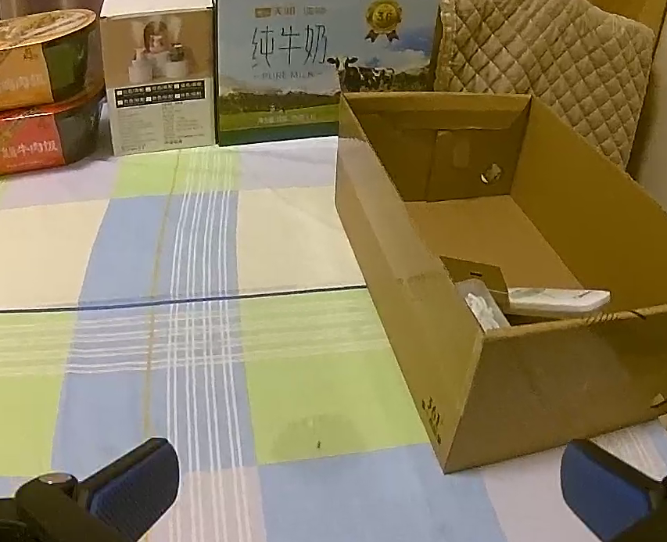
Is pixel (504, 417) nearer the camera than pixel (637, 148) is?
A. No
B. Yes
B

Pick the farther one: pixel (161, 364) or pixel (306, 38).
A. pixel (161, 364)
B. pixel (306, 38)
B

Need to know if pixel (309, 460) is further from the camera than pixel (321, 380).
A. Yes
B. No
B

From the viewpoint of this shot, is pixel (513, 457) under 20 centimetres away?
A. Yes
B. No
B

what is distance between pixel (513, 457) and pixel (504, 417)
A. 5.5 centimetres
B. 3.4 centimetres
A

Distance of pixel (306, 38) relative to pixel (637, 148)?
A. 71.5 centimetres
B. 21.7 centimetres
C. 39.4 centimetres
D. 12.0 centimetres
A

